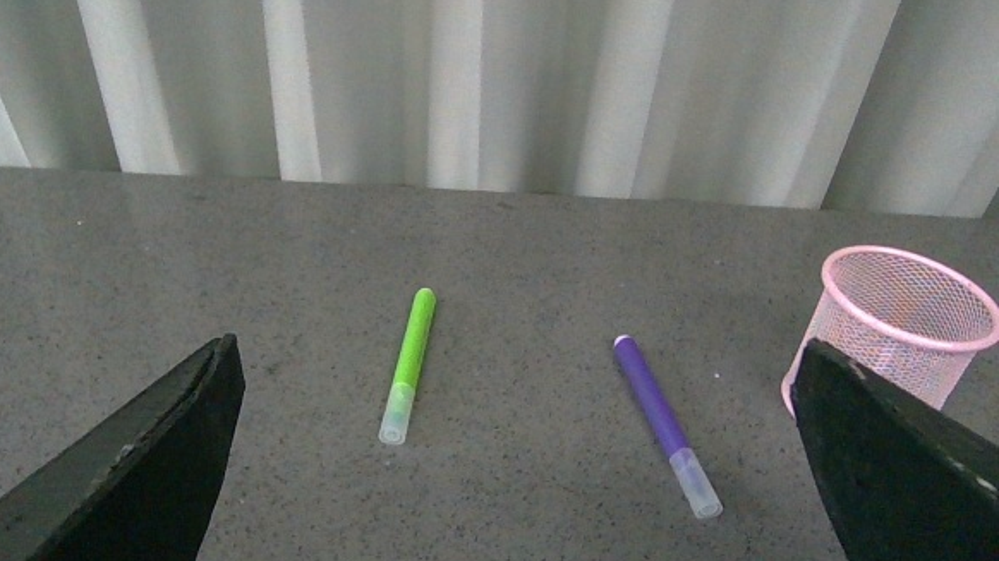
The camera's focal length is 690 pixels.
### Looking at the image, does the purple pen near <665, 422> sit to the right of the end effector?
yes

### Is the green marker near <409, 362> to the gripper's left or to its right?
left

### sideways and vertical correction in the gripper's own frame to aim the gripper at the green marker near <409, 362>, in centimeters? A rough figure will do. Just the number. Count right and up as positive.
[-3, -23]

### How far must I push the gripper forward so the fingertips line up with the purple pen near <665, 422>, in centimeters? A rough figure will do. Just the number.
22

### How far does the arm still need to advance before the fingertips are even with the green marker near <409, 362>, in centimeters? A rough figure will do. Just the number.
26

